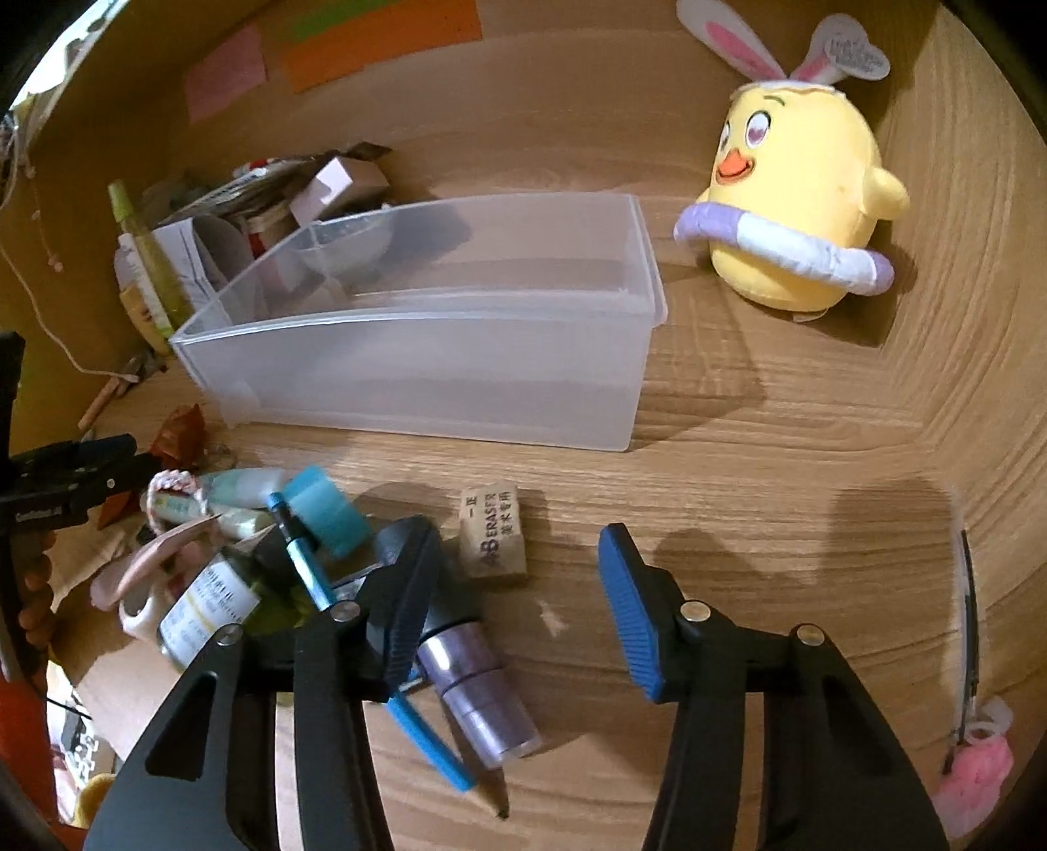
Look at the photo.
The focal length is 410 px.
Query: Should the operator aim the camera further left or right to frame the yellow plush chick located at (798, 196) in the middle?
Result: Right
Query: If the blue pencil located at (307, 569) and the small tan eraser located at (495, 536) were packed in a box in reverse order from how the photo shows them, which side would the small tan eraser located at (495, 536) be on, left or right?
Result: Left
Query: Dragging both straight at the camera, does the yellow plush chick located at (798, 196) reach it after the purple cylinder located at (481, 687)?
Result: Yes
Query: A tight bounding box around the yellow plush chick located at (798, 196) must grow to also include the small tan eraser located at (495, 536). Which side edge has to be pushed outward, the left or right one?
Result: Left
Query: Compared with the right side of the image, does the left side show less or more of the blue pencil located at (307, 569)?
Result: More
